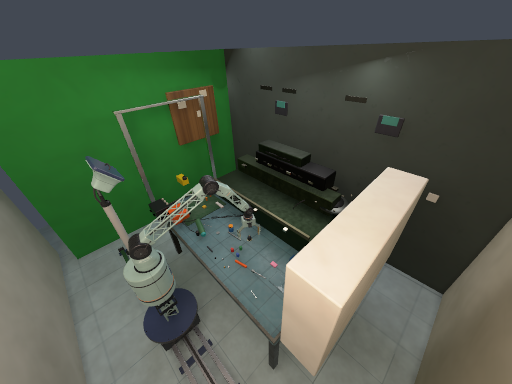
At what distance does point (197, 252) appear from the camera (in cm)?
197.1

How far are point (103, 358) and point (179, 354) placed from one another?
719 millimetres

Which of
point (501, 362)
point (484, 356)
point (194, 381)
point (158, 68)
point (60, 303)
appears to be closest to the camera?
point (501, 362)

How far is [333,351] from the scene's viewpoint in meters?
1.916

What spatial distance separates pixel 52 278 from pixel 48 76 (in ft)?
6.939

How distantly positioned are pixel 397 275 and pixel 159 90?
379.7cm

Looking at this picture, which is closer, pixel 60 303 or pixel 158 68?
pixel 60 303

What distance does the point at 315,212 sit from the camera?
2.045 m

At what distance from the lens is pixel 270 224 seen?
2.073m

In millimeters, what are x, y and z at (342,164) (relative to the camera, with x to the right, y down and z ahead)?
(1045, -332, 2520)

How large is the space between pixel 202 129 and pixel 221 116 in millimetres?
440

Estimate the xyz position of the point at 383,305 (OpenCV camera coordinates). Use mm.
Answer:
(1365, 1215, 2233)

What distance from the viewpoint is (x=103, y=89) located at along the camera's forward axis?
235.6cm

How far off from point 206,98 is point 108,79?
125.6cm

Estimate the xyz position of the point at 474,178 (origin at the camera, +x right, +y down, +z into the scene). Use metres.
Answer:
(1.794, -0.111, 1.713)

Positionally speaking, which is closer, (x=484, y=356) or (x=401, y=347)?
(x=484, y=356)

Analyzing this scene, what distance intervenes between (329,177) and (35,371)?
253.1 centimetres

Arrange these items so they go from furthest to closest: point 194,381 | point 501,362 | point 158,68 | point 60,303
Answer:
point 158,68
point 60,303
point 194,381
point 501,362

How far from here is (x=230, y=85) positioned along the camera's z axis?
3362 mm

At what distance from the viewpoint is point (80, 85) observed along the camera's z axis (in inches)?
87.15

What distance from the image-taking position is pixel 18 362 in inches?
48.17

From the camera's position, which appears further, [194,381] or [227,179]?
[227,179]

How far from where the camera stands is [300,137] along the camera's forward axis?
9.183 ft
